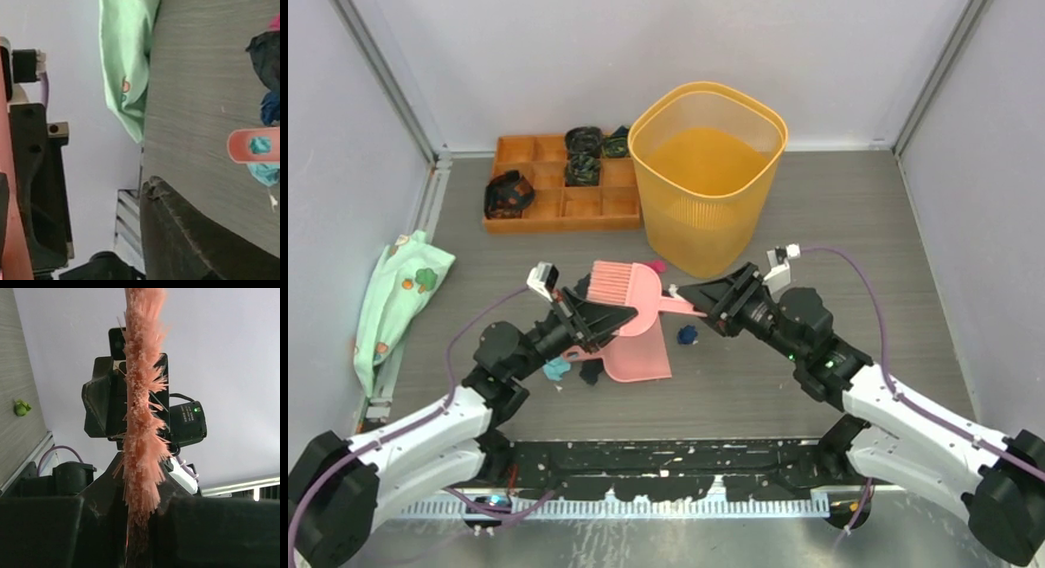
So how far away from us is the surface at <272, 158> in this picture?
384 mm
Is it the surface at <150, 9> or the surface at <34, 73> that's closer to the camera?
The surface at <34, 73>
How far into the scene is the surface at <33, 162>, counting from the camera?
271 mm
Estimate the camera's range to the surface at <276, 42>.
384 mm
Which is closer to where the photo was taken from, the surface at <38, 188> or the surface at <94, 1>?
The surface at <38, 188>
